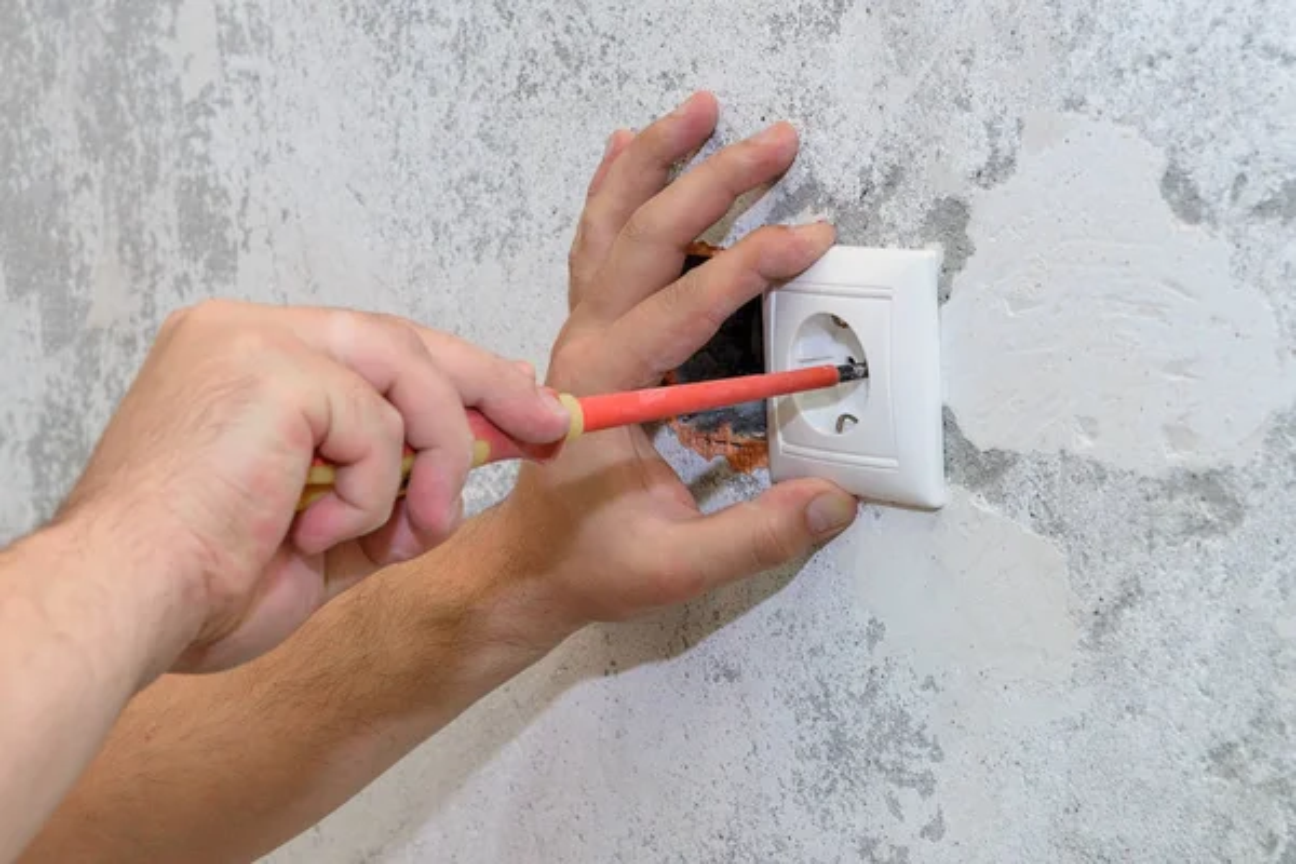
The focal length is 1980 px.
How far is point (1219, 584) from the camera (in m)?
0.553
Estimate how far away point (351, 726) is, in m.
0.723
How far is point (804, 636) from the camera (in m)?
0.668
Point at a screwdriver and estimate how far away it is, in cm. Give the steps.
Pixel: (614, 415)
Endpoints: (307, 484), (865, 363)
Size in pixels = √((865 - 307)² + (484 - 363)²) = 571 px
Actual size ≈ 16.5 cm
Distance from the camera = focal length × actual size / size in pixels = 1980 × 16.5 / 571 = 57.2 cm
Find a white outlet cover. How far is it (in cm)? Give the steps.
Pixel: (875, 407)
Endpoints: (852, 247), (871, 500)
Size in pixels = √((871 - 852)² + (500 - 247)²) = 254 px
Actual size ≈ 7.9 cm
Distance from the camera = focal length × actual size / size in pixels = 1980 × 7.9 / 254 = 61.6 cm
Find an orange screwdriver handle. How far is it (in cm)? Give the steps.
Pixel: (482, 452)
Endpoints: (303, 491), (579, 426)
Size in pixels = √((579 - 303)² + (491 - 426)²) = 284 px
Actual size ≈ 8.1 cm
Distance from the camera = focal length × actual size / size in pixels = 1980 × 8.1 / 284 = 56.5 cm
